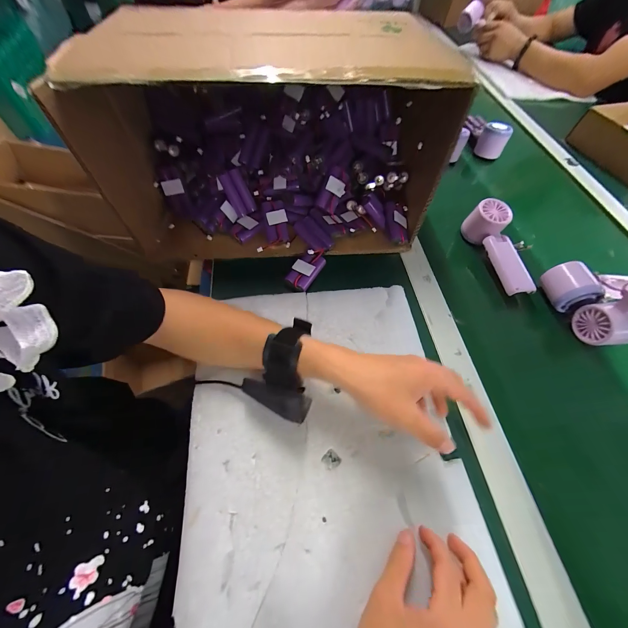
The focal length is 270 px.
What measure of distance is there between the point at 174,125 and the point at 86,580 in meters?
0.556

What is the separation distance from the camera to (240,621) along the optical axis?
0.222m

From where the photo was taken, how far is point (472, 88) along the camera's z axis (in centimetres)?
27.0

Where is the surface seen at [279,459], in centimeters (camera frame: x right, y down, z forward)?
(-3.5, 15.0, 28.3)

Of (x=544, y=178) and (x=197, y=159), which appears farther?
(x=544, y=178)

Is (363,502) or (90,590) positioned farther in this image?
(363,502)

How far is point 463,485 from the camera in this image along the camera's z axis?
280mm

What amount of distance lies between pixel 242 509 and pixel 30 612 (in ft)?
0.461

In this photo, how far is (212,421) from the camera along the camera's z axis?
301 mm

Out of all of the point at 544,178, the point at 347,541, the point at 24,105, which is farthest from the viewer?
the point at 24,105

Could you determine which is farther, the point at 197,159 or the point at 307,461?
the point at 197,159

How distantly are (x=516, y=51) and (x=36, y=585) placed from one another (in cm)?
145.4

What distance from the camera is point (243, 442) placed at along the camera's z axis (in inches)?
11.41

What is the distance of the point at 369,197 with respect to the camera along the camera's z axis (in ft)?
1.378

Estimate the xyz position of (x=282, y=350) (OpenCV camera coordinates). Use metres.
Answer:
(-0.030, 0.035, 0.262)

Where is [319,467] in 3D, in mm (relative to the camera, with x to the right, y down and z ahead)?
(5, 158, 283)

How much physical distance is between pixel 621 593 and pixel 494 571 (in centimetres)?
51.4

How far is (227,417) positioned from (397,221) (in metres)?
0.368

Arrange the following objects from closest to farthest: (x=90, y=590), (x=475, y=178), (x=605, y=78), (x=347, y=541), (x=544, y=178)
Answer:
(x=90, y=590) < (x=347, y=541) < (x=475, y=178) < (x=605, y=78) < (x=544, y=178)

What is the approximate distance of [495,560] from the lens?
255 millimetres

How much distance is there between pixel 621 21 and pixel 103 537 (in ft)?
5.559

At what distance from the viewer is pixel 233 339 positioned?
0.935 ft

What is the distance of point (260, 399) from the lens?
281mm
